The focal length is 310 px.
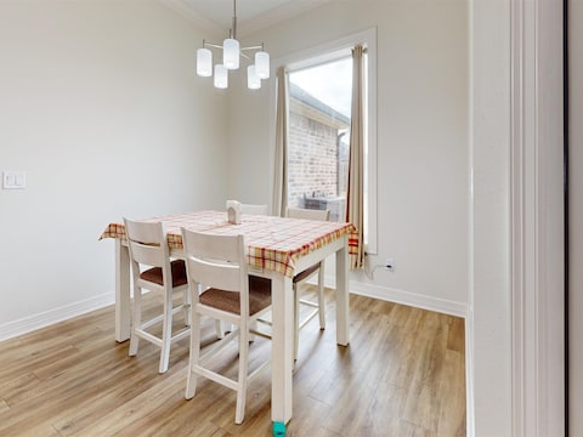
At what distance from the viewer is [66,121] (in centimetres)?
245

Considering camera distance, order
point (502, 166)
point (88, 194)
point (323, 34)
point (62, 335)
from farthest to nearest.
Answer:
point (323, 34) > point (88, 194) > point (62, 335) > point (502, 166)

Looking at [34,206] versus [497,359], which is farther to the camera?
[34,206]

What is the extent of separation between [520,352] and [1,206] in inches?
114

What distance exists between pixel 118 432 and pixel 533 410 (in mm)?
1542

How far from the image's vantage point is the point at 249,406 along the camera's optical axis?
1.53 metres

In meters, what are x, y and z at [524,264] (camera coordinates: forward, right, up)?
(0.61, 0.45, -0.09)

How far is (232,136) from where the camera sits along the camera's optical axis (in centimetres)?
389

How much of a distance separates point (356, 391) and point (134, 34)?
339 centimetres

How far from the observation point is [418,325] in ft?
7.79

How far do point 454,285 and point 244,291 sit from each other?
1.96 m

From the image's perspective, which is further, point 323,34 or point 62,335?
point 323,34

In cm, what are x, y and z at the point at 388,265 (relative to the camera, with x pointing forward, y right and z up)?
(289, 89, -43)

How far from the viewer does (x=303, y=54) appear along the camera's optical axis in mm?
3240

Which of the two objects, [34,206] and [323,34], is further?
[323,34]

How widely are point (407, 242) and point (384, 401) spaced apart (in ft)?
5.01

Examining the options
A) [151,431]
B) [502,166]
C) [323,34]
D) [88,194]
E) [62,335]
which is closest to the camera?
[502,166]

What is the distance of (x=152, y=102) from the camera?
3.05 m

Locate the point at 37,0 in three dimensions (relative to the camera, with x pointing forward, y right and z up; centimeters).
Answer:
(223, -183, 157)

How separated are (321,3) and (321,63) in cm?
54

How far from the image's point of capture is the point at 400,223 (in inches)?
111

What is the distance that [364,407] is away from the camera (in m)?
1.52

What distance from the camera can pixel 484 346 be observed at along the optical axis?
673 mm
